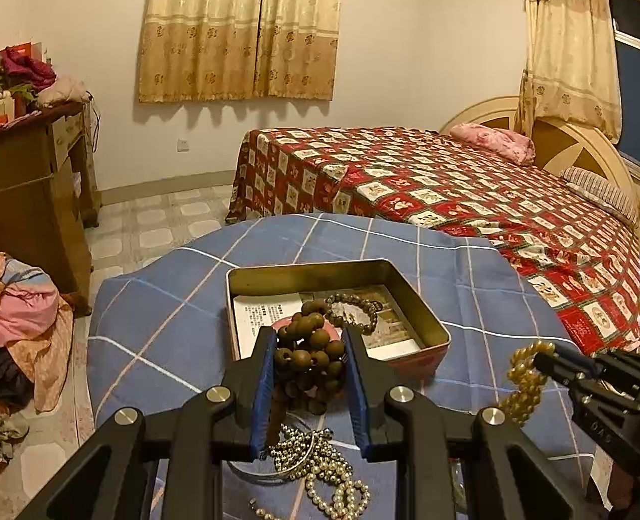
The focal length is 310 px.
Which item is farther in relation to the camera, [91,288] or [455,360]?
[91,288]

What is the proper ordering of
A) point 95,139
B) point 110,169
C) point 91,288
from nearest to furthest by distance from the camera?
1. point 91,288
2. point 95,139
3. point 110,169

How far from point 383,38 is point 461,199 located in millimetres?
2409

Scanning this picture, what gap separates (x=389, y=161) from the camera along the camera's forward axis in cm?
108.8

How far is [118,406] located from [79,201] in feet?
6.036

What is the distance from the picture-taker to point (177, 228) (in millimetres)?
1687

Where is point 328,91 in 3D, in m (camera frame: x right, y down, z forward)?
(0.084, -1.390, 2.293)

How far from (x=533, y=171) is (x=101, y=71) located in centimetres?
296.1

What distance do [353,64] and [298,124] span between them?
2.480 feet

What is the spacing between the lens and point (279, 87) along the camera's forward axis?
202.7cm

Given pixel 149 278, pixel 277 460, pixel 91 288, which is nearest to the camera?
pixel 277 460

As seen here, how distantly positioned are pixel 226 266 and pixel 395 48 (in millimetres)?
2959

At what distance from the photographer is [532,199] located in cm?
102.2

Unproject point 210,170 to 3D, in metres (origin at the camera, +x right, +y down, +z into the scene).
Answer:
(-0.844, -0.698, 2.225)

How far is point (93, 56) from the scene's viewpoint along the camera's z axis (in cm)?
125.2

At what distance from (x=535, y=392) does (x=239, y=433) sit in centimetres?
26.2

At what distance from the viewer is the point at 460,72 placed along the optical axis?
2197 millimetres

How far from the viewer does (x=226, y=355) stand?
282mm

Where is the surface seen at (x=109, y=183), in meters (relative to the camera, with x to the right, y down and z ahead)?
(-1.510, -0.549, 1.806)

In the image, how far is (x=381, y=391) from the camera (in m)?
0.076

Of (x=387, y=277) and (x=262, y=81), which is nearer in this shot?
(x=387, y=277)

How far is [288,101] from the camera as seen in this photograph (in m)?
2.235

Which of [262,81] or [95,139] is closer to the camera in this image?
[95,139]
